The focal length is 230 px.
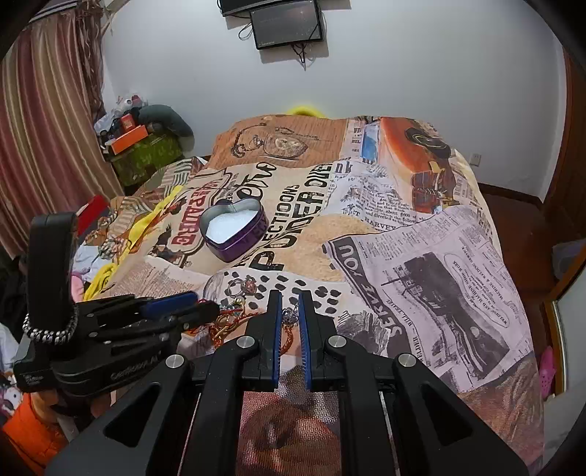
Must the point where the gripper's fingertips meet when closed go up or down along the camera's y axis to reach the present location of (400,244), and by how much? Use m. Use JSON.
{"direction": "up", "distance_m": 0.033}

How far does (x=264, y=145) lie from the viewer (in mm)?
605

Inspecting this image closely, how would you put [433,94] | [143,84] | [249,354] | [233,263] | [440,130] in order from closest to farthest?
[249,354] → [233,263] → [433,94] → [440,130] → [143,84]

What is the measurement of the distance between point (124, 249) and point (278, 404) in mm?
754

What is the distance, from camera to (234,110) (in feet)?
4.461

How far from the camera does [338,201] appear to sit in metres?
0.333

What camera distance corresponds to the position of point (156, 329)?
0.389 feet

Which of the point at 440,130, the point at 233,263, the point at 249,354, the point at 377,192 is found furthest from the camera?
the point at 440,130

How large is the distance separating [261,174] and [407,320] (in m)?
0.402

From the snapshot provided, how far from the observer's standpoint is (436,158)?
475 millimetres

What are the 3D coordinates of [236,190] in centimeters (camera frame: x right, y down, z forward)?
(-9.2, -9.5, 40.6)

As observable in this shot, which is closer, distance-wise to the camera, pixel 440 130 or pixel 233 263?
pixel 233 263

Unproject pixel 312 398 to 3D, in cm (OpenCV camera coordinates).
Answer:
(1.7, 10.1, 11.9)

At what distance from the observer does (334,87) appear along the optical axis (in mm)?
1107

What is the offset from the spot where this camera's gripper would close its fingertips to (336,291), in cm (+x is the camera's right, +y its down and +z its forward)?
(4.7, 1.0, 7.8)

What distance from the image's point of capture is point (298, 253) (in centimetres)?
24.7

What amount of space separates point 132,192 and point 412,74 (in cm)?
219.6

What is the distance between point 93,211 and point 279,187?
3.804 ft

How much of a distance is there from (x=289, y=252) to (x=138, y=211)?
2.839 ft

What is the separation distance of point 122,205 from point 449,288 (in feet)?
3.887

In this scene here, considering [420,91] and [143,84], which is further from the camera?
[143,84]

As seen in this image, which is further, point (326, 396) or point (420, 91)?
point (420, 91)

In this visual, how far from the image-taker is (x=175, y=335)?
12.4cm

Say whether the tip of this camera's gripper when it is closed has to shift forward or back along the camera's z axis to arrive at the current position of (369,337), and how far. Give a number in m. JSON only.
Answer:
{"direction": "forward", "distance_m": 0.031}

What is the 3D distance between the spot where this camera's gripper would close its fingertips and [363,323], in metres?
0.079

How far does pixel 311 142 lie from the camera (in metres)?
0.642

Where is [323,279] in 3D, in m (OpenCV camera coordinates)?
(0.038, 0.037, 0.224)
